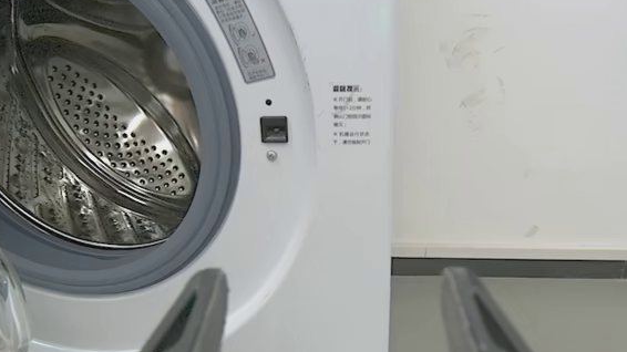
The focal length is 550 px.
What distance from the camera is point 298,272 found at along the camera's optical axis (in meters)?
0.487

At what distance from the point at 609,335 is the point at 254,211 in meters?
0.764

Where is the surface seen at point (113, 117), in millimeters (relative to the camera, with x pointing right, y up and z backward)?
(-313, 89, -880)

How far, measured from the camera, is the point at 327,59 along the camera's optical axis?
16.50 inches

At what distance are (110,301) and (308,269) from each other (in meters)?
0.214

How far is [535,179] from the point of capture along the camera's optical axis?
1043 millimetres

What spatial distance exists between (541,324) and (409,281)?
0.888 ft

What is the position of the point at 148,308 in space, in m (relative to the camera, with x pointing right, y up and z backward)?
(-0.167, -0.133, -0.541)

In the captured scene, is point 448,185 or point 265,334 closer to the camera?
point 265,334

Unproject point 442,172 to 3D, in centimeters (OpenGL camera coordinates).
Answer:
(24.5, 0.7, -105.9)

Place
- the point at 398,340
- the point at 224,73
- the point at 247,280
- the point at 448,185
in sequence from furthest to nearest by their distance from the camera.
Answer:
the point at 448,185 → the point at 398,340 → the point at 247,280 → the point at 224,73

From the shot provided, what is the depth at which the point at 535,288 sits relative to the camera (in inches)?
42.43

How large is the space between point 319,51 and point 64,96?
0.597m

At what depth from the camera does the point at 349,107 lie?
1.409ft

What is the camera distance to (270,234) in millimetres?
496

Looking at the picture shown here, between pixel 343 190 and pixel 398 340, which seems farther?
pixel 398 340

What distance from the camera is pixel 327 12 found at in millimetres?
408

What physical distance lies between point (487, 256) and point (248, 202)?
0.740m

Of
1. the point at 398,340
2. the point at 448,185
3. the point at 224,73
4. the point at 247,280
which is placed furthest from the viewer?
the point at 448,185

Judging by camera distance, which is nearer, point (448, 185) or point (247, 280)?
point (247, 280)

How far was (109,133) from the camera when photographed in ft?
2.916

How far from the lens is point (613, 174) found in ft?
3.355

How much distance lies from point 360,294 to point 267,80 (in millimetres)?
202
